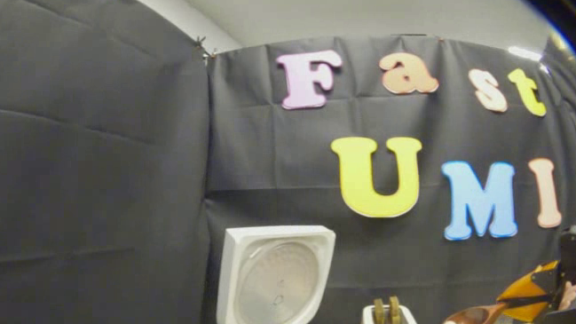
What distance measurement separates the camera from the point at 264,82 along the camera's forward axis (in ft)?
4.28

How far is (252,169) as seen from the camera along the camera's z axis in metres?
1.15

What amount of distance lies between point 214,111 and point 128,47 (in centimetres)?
53.7

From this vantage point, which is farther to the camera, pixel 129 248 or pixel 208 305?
pixel 208 305

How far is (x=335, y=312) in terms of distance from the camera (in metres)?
0.90

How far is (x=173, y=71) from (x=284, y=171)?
70.2cm

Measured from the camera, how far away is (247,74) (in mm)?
1350

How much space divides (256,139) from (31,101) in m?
0.86

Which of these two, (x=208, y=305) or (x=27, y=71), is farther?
(x=208, y=305)

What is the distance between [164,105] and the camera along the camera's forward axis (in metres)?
1.05

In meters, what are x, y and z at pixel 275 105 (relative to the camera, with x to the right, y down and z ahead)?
(-0.043, -0.284, 1.238)

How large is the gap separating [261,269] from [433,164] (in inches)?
32.80

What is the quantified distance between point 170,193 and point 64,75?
24.04 inches

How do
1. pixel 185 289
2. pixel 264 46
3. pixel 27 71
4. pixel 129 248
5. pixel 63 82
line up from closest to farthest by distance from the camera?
pixel 27 71
pixel 63 82
pixel 129 248
pixel 185 289
pixel 264 46

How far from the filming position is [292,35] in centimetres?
299.1

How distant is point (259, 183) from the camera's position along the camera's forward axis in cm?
111.6

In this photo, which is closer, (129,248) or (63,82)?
(63,82)

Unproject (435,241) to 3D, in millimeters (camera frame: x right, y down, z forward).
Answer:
(565, 278, 911)

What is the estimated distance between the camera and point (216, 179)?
1.17 metres

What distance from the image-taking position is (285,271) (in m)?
0.51

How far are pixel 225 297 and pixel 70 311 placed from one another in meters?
0.49

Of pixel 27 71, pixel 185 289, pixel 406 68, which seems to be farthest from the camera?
pixel 406 68

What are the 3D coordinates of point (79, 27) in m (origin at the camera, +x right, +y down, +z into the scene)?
(-0.629, -0.584, 0.681)
